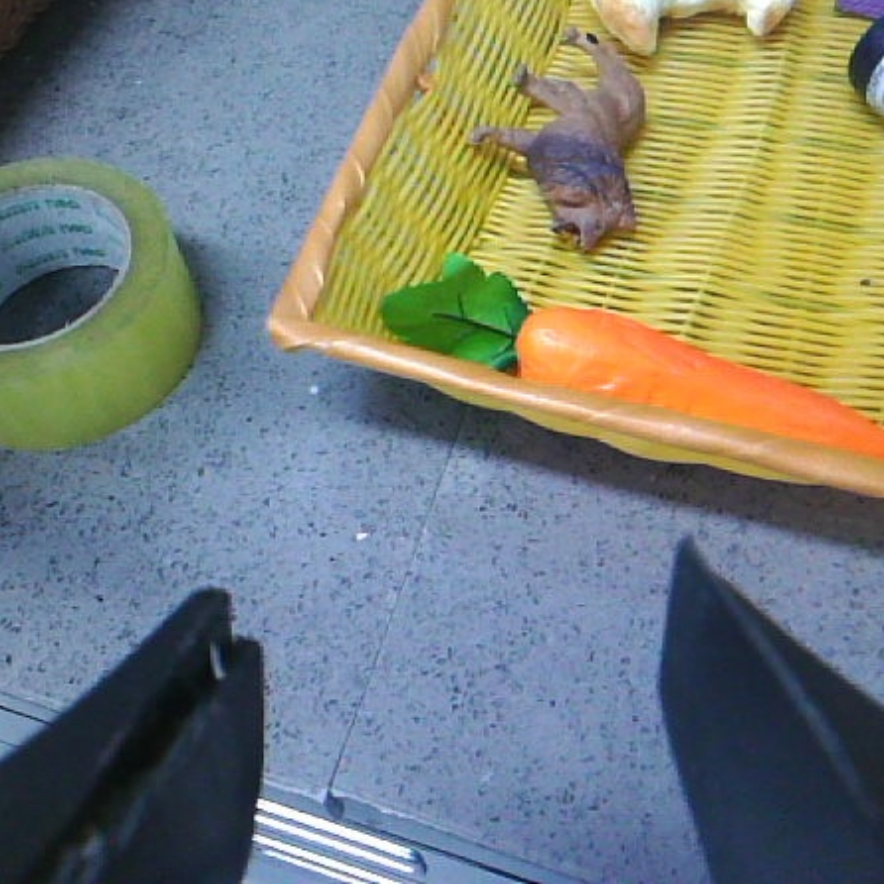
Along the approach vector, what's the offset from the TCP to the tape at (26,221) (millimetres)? Estimated 301 mm.
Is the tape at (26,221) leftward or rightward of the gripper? For the tape at (26,221), it's left.
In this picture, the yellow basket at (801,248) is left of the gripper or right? Right, judging by the image.
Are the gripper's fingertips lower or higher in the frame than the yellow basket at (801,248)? The gripper's fingertips are lower in the frame.
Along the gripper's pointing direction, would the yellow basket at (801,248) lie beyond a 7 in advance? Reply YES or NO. YES.
